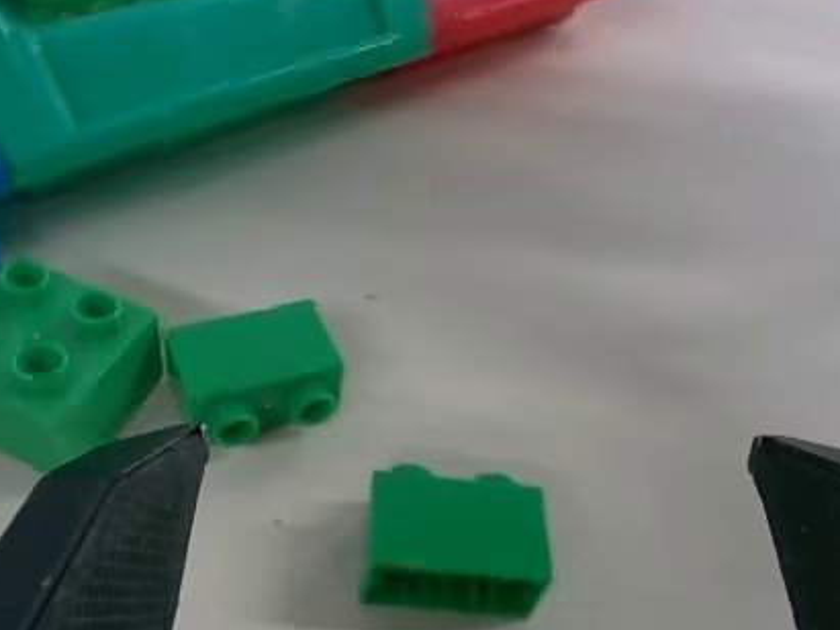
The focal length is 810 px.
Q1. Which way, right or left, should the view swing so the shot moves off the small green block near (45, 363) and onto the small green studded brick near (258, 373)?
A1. right

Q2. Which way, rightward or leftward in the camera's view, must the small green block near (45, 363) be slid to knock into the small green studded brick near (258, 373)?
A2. rightward

